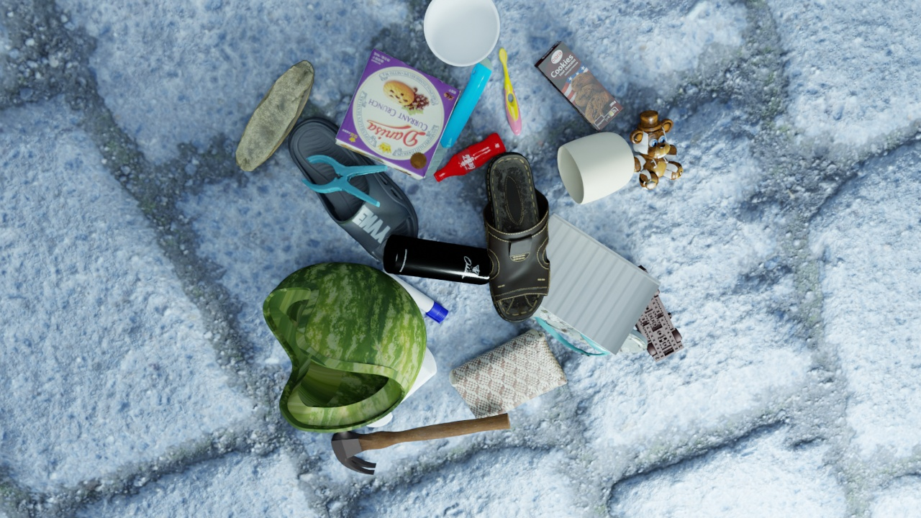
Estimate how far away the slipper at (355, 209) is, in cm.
102.2
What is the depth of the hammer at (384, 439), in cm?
118.1
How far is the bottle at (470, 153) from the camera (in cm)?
104.0
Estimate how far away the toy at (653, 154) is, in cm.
104.5
